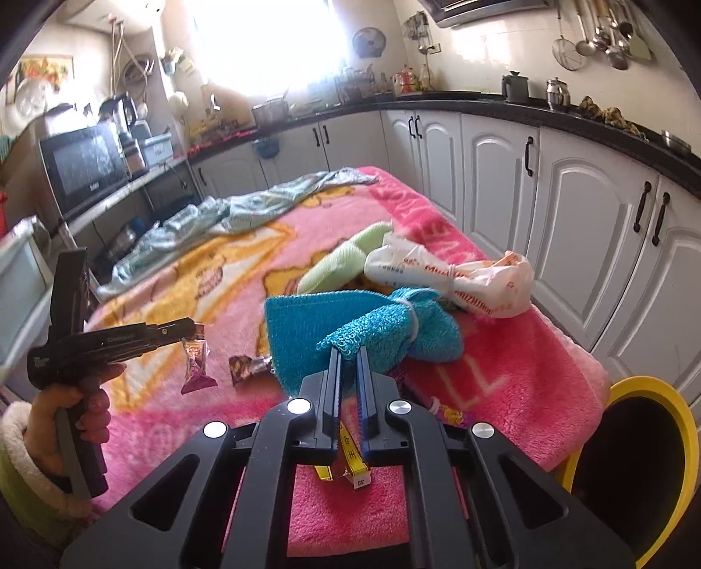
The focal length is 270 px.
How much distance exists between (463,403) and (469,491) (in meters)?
0.155

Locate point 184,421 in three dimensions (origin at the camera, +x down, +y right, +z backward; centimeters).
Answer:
(13.7, -16.8, -21.3)

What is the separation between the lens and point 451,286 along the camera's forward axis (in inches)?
9.61

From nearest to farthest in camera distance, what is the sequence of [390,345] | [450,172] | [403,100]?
1. [390,345]
2. [450,172]
3. [403,100]

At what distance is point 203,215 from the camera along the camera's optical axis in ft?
1.889

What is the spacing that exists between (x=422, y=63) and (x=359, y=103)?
65.4 centimetres

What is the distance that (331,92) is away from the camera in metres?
1.734

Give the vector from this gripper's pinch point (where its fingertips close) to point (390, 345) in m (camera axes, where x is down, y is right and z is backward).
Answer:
(-0.006, 0.021, -0.008)

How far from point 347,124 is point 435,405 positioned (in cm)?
174.2

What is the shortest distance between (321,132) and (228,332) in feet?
5.156

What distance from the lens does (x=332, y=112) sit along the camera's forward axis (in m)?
1.439

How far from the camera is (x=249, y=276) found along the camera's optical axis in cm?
39.5

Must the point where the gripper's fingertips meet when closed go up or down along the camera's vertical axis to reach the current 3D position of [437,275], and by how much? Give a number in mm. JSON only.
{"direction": "up", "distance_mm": 48}

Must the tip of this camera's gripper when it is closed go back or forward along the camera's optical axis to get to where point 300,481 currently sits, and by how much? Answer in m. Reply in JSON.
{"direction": "forward", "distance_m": 0.033}

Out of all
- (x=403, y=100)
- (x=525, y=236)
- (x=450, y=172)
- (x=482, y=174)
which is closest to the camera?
(x=525, y=236)

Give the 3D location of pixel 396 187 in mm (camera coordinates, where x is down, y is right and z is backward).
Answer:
(-218, 104, -550)

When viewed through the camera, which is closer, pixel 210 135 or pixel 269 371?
pixel 269 371

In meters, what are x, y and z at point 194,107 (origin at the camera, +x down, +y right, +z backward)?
(-1.390, -1.189, -1.471)

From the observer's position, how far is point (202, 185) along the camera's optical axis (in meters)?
1.458

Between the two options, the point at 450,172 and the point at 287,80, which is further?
the point at 287,80

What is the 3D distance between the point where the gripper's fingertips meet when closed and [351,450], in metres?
0.090

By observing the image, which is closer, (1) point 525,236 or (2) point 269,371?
(2) point 269,371

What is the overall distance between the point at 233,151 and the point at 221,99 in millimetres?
632

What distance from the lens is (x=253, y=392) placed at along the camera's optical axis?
0.234m

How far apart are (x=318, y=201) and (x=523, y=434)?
570 mm

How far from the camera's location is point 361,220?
1.517 feet

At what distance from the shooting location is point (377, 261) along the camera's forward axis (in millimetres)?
261
